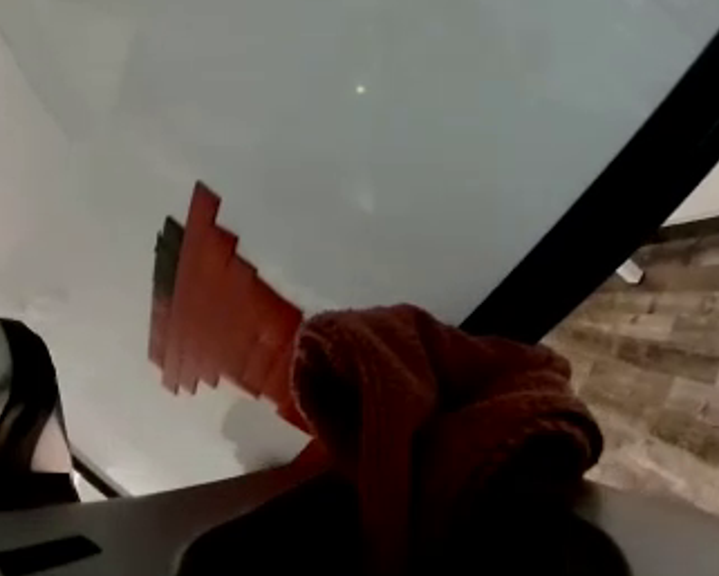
Depth reading at pixel x=628, y=422? Answer: about 750 mm
Given pixel x=148, y=124 and pixel x=133, y=319, return the one closer to the camera. Answer: pixel x=148, y=124
Of pixel x=664, y=377 and pixel x=108, y=283, which lies nearer to the camera? Answer: pixel x=108, y=283
Which object has the greater depth, pixel x=384, y=518 or pixel x=469, y=377? Answer: pixel x=469, y=377
